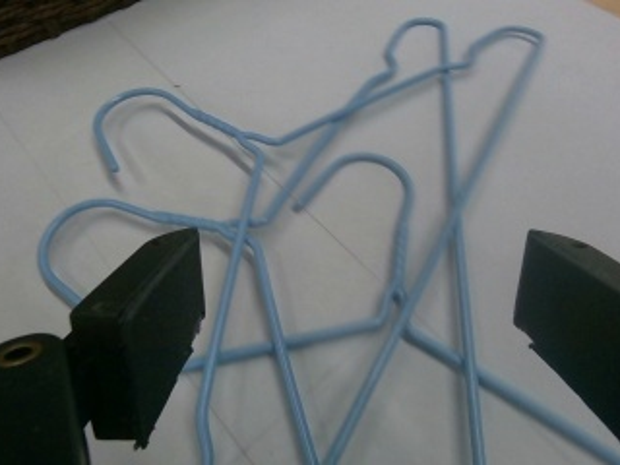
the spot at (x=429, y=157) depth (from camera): 240 mm
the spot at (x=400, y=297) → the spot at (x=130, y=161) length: 162 mm
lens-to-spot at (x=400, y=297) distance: 195 mm
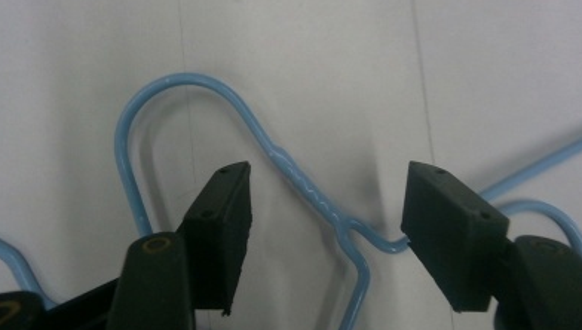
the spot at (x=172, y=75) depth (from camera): 120 mm
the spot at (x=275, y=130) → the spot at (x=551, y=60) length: 116 mm
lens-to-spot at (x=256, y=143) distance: 122 mm
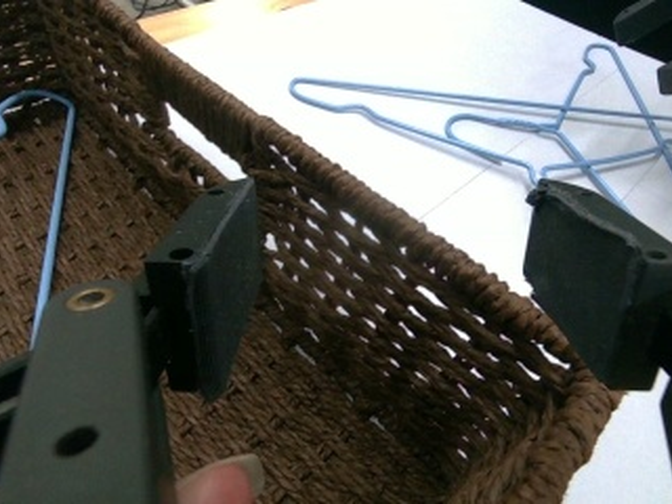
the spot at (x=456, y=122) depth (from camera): 387 mm
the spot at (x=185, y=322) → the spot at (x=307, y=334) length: 160 mm
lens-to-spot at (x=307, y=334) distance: 234 mm
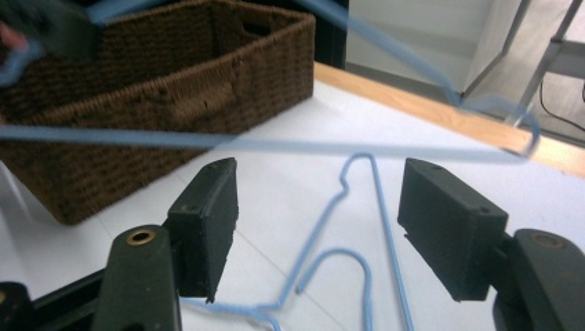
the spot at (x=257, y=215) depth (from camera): 306 mm
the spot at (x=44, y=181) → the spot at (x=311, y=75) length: 351 mm
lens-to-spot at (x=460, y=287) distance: 74 mm
